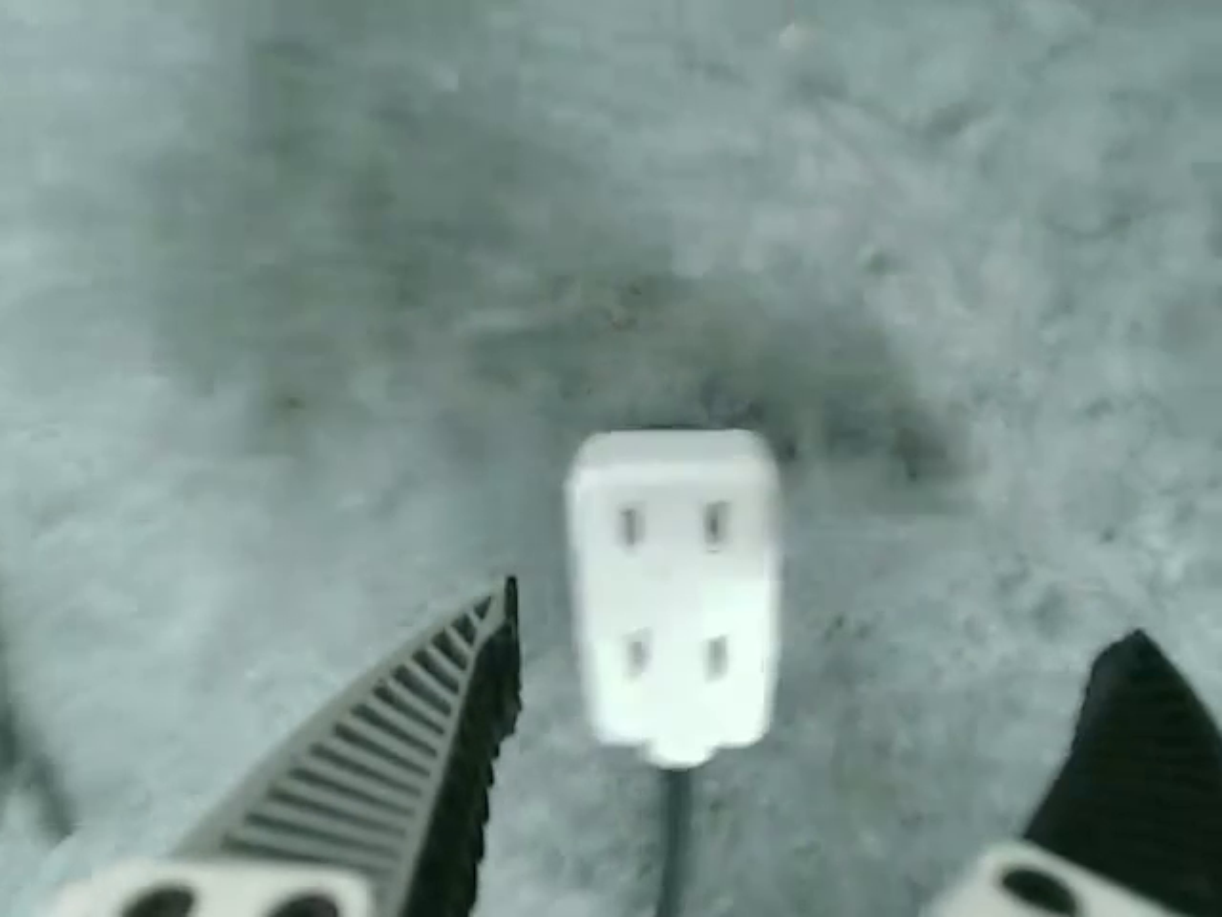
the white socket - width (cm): 3.1
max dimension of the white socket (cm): 5.5
